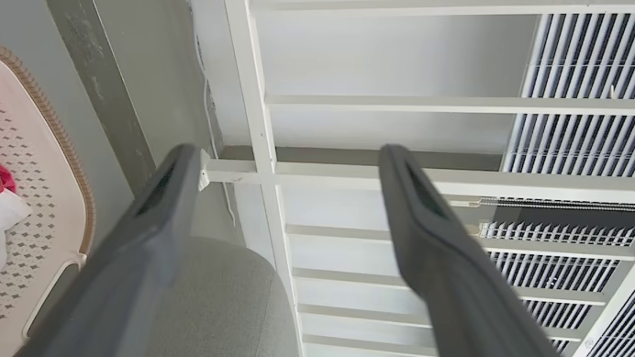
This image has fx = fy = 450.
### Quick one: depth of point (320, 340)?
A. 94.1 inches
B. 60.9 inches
B.

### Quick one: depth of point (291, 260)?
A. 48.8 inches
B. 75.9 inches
A.

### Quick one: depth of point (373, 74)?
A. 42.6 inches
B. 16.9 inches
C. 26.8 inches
A.

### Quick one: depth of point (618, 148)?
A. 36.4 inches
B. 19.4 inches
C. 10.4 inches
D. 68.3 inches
A.

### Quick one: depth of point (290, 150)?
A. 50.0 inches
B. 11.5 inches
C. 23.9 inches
A.

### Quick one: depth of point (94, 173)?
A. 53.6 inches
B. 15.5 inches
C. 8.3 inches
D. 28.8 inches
D.

